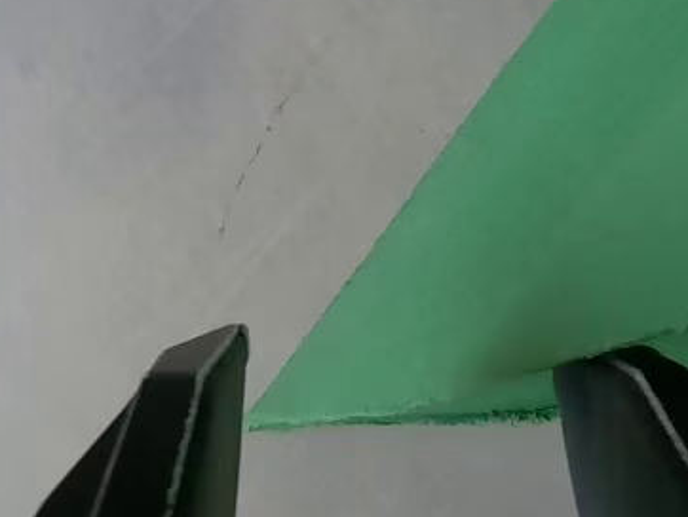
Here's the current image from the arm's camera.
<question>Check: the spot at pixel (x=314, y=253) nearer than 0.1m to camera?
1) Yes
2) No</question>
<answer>2</answer>
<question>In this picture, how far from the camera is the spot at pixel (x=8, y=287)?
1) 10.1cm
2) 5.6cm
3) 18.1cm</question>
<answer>3</answer>
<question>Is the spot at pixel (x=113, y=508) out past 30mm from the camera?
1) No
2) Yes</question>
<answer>2</answer>
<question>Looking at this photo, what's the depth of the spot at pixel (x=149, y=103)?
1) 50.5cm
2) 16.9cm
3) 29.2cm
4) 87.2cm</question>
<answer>2</answer>
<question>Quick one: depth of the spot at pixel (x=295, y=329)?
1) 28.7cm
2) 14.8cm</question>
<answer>2</answer>
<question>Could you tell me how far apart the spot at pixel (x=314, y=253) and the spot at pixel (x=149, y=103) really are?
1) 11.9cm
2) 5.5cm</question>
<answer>2</answer>
